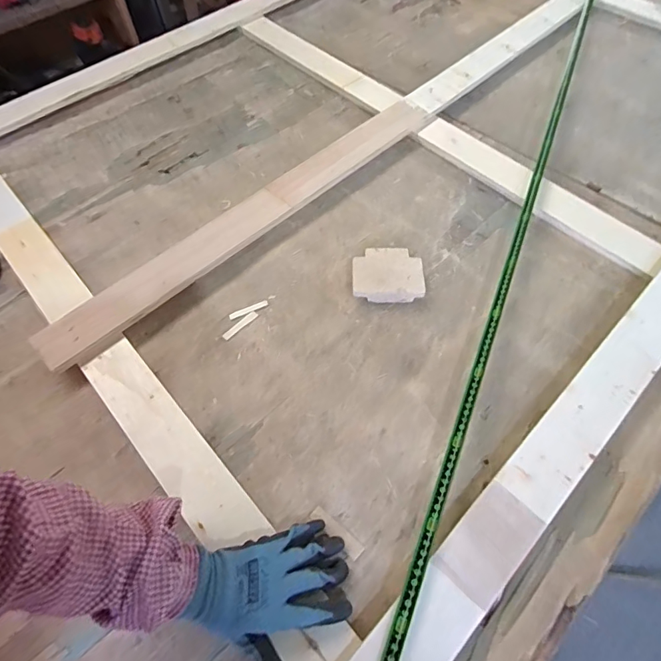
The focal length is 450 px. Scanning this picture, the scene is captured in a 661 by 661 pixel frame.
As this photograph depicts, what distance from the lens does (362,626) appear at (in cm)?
47.1

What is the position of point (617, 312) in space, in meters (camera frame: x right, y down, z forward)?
(0.419, -0.026, 0.660)

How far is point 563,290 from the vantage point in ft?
2.249

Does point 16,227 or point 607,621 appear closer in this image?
point 16,227

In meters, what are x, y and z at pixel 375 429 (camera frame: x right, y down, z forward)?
(0.057, 0.127, 0.580)

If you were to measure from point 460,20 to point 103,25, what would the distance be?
51.39 inches

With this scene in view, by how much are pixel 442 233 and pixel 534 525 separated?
459 mm

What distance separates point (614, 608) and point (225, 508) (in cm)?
100.6

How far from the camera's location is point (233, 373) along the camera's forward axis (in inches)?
24.69

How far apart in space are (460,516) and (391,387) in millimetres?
179

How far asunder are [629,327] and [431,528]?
0.387 metres

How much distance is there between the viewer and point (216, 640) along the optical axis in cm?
47.1

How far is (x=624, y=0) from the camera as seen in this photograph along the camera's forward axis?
1086 mm

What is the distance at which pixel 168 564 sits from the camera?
40.6 centimetres

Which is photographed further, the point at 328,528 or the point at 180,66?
the point at 180,66

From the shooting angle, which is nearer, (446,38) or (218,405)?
(218,405)

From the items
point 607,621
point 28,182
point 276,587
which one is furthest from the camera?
point 607,621

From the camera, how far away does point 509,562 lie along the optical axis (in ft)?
1.556

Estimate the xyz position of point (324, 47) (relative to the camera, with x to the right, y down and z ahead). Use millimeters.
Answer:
(-14, -665, 1067)

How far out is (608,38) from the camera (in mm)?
1038

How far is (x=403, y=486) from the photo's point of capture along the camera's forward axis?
0.546 meters

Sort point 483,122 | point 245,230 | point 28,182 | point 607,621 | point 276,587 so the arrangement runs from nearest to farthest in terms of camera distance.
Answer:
1. point 276,587
2. point 245,230
3. point 28,182
4. point 483,122
5. point 607,621

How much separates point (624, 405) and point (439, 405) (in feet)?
0.735
